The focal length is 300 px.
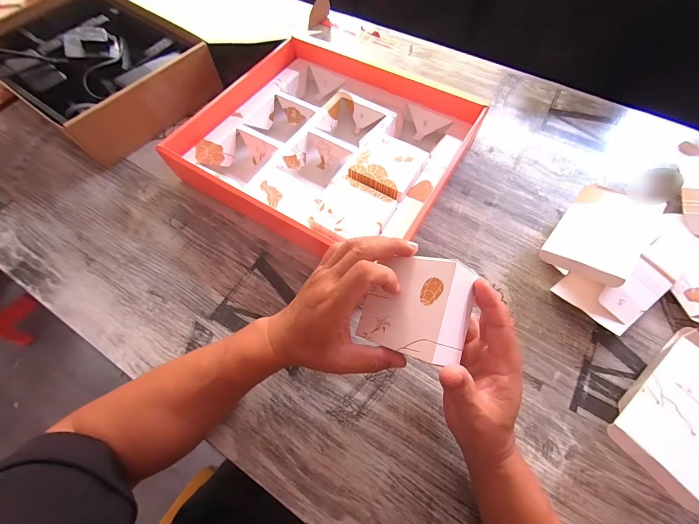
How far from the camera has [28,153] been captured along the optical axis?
1.689ft

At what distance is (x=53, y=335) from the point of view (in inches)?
44.35

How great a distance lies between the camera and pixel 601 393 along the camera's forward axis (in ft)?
1.129

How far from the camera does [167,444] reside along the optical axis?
27.7cm

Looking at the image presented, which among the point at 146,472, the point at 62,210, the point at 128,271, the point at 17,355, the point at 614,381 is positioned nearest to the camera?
the point at 146,472

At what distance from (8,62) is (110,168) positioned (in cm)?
27.9

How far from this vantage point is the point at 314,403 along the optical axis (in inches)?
13.54

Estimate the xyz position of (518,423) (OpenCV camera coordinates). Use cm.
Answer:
(18.9, 18.1, 33.4)

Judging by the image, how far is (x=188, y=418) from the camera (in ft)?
0.912

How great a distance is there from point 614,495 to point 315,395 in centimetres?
32.4

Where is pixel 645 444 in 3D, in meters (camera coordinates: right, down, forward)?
(0.276, 0.171, 0.277)

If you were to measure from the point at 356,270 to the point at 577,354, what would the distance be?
0.312 metres

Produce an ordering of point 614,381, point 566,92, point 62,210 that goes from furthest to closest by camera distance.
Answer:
point 566,92 > point 62,210 > point 614,381

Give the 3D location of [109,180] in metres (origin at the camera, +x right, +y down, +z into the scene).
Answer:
(-0.390, -0.133, 0.485)

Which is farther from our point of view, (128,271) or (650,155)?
(650,155)

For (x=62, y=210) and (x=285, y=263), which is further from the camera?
(x=62, y=210)

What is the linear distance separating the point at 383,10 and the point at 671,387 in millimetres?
2186

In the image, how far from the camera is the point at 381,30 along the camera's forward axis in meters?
0.660

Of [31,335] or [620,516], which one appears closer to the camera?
[620,516]

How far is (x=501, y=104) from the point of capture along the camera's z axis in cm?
55.0

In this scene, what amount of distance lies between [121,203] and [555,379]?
64.8 centimetres

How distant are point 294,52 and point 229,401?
58.7 centimetres

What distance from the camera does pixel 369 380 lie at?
0.352 metres
